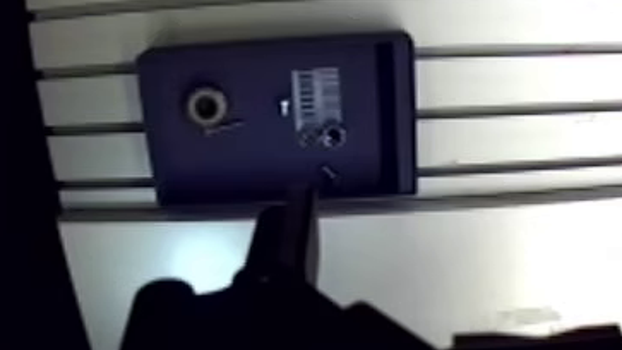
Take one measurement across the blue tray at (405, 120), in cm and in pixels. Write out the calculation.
True size: about 21.2 cm
Edge pixels: (142, 126), (416, 111)
Size in the image = sqrt((416 - 142)^2 + (126 - 111)^2) = 274 px
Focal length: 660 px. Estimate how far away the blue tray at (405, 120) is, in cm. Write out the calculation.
Depth = focal length * true size / size in the image = 660 * 21.2 / 274 = 51.1 cm
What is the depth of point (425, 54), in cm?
51.9
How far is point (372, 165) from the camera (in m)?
0.532
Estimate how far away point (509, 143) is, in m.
0.539
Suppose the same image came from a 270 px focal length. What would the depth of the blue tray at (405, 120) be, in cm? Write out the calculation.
Depth = focal length * true size / size in the image = 270 * 21.2 / 274 = 20.9 cm
